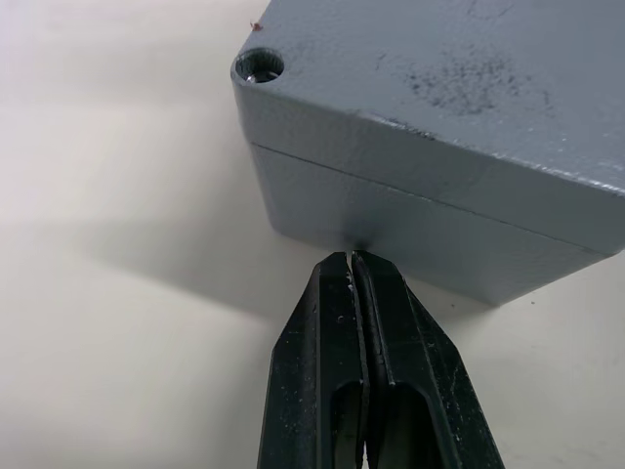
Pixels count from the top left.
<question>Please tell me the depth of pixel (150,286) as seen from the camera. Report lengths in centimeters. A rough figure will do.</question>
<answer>approximately 12 centimeters</answer>
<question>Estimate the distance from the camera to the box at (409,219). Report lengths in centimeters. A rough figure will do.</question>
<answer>approximately 8 centimeters</answer>
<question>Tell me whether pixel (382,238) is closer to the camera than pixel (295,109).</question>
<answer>no</answer>
